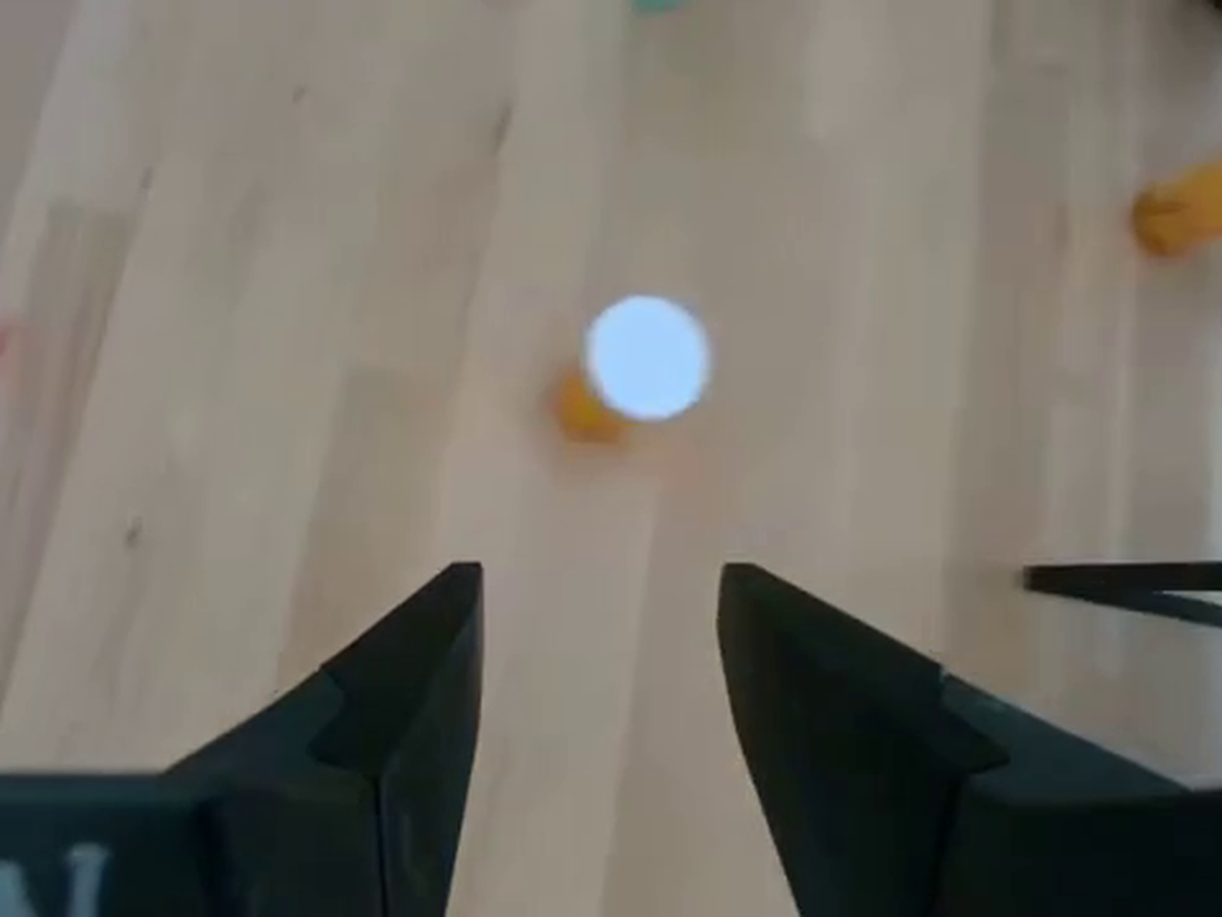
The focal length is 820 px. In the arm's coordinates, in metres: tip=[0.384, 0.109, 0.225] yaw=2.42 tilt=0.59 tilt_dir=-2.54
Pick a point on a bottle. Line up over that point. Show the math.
Bottle: at (637, 362)
Going straight down, the gripper lands at: (455, 620)
Error right in the picture ≈ 0.058 m
Error up in the picture ≈ 0.088 m
Picture right, in the arm's axes = (cos(yaw), sin(yaw)) = (cos(2.42), sin(2.42)) = (-0.751, 0.661)
Picture up, in the arm's axes = (-sin(yaw), cos(yaw)) = (-0.661, -0.751)
Move = error right * picture right + error up * picture up = 0.058 * (-0.751, 0.661) + 0.088 * (-0.661, -0.751) = (-0.102, -0.028) m
Goal = tip + move = (0.384, 0.109) + (-0.102, -0.028) = (0.282, 0.081) m
Distance to move = sqrt((-0.102)^2 + (-0.028)^2) = 0.106 m
Already lined up (within 0.02 m)? 0.106 >= 0.02, so no
